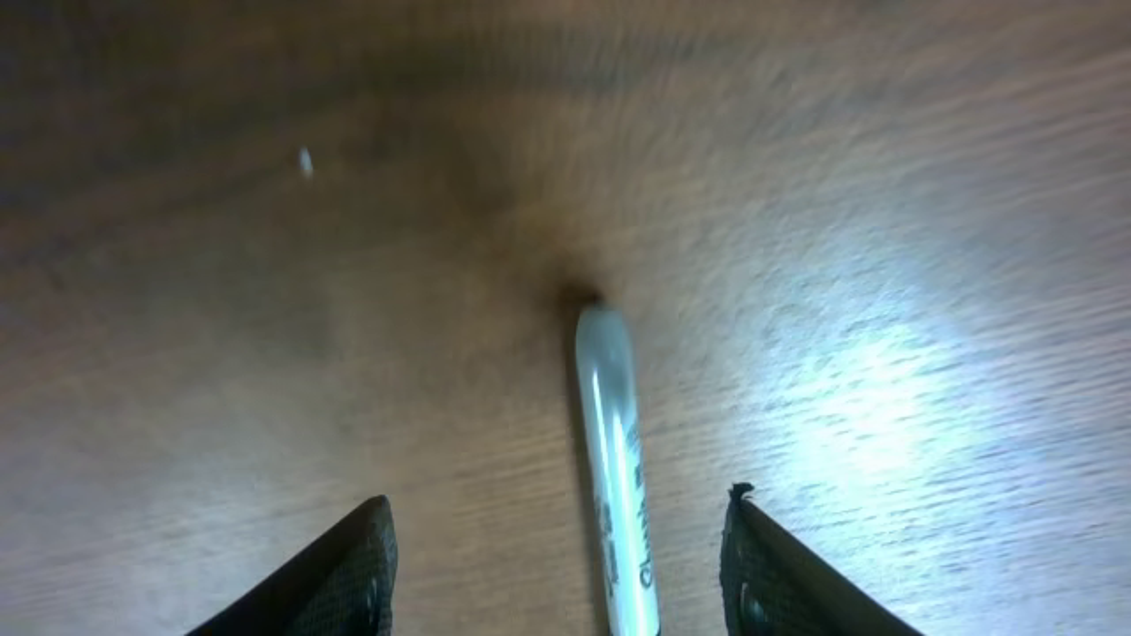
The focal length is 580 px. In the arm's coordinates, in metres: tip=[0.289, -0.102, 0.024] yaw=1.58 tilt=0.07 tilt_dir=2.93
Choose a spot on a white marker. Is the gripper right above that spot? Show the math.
White marker: at (607, 380)
Going straight down, the gripper lands at: (558, 415)
Gap right in the picture ≈ 0.010 m
Gap up in the picture ≈ 0.013 m
Picture right, in the arm's axes = (cos(yaw), sin(yaw)) = (cos(1.58), sin(1.58)) = (-0.009, 1.000)
Picture up, in the arm's axes = (-sin(yaw), cos(yaw)) = (-1.000, -0.009)
Move = gap right × picture right + gap up × picture up = 0.010 × (-0.009, 1.000) + 0.013 × (-1.000, -0.009) = (-0.013, 0.010) m
New position = tip + move = (0.289, -0.102) + (-0.013, 0.010) = (0.276, -0.092) m
Length of the move = √((-0.013)² + 0.010²) = 0.016 m
Lined up (within 0.02 m)? 0.016 < 0.02, so yes
